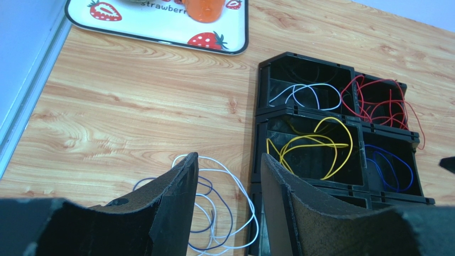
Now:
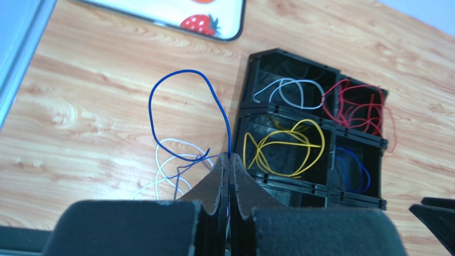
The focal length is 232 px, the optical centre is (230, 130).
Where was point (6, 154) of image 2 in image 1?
[16, 183]
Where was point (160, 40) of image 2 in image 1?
[168, 59]
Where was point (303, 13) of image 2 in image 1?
[304, 24]
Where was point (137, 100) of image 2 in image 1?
[149, 117]
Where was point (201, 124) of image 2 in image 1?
[217, 136]
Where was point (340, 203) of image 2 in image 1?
[383, 204]
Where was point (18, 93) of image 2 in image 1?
[30, 120]
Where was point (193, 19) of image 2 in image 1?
[199, 37]
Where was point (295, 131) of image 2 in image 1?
[317, 133]
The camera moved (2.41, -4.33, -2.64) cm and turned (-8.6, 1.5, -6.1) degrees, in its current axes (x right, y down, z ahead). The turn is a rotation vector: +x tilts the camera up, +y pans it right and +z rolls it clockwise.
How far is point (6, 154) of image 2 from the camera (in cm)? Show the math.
Match in image 1: (16, 183)
Lens distortion: small
With the camera's turn undone = (16, 183) rotated by (8.6, -1.5, 6.1) degrees = (5, 125)
Shift in y = 125 − 154 = -29 px
Pixels from centre = 125 − 130 = -5 px
Depth = (focal length × move down − pixels from centre × move ahead) ÷ shift = (232 × (-4.33) − (-5) × (-2.64)) ÷ (-29) = (-1004.56 − 13.2) ÷ (-29) = -1017.76 ÷ (-29) = 35.1 cm
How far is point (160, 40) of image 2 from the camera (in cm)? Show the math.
Match in image 1: (168, 59)
Lens distortion: small
With the camera's turn undone = (168, 59) rotated by (8.6, -1.5, 6.1) degrees = (168, 11)
Shift in y = 11 − 40 = -29 px
Pixels from centre = 11 − 130 = -119 px
Depth = (focal length × move down − pixels from centre × move ahead) ÷ shift = (232 × (-4.33) − (-119) × (-2.64)) ÷ (-29) = (-1004.56 − 314.16) ÷ (-29) = -1318.72 ÷ (-29) = 45.5 cm
